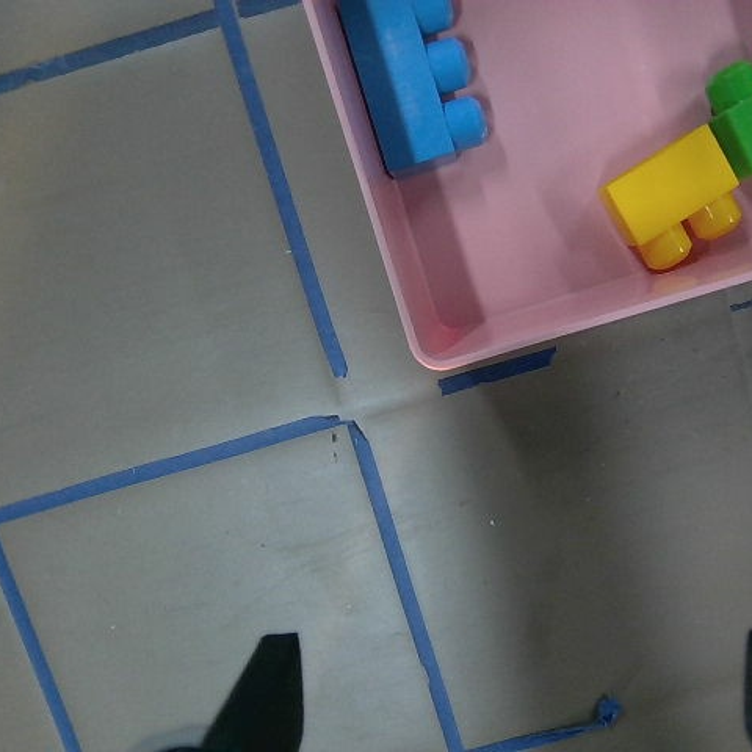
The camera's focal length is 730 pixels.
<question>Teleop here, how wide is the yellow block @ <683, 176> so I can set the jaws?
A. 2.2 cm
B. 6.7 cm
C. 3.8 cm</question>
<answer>C</answer>
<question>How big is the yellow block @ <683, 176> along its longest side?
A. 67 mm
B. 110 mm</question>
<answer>A</answer>
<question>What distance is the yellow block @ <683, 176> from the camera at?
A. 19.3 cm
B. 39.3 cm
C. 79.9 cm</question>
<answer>B</answer>
